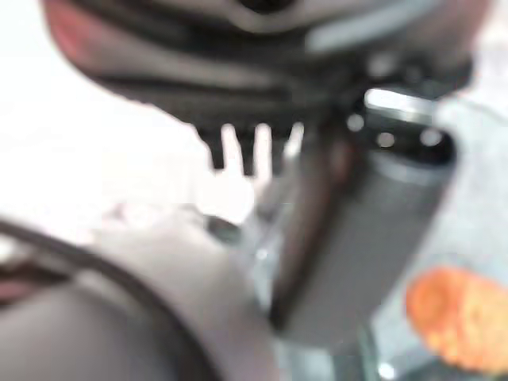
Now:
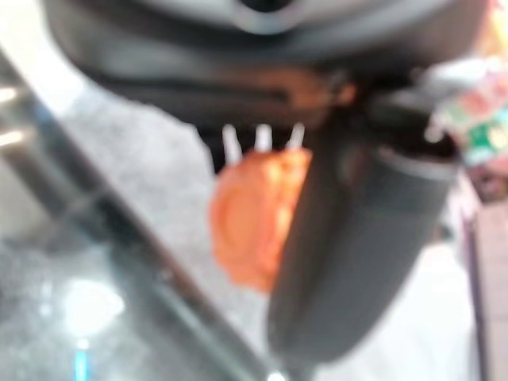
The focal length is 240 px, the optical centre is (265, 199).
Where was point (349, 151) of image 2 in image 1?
on the gripper
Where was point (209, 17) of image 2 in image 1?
moved
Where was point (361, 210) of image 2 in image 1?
on the gripper
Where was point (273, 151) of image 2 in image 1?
on the gripper
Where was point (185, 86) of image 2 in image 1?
on the gripper
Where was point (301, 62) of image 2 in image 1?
on the gripper
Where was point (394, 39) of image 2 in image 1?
on the gripper
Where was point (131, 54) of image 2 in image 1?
on the gripper
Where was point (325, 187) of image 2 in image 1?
on the gripper
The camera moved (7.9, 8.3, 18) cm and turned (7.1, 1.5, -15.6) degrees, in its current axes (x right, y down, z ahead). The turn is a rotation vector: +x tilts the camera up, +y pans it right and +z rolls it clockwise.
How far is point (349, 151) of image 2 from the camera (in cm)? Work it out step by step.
In image 1: it moves with the camera, so can't triangulate
Depth by eye ~ 5.0 cm
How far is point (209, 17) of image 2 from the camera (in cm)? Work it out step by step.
In image 1: it moved, so can't triangulate
Depth by eye ~ 3.7 cm
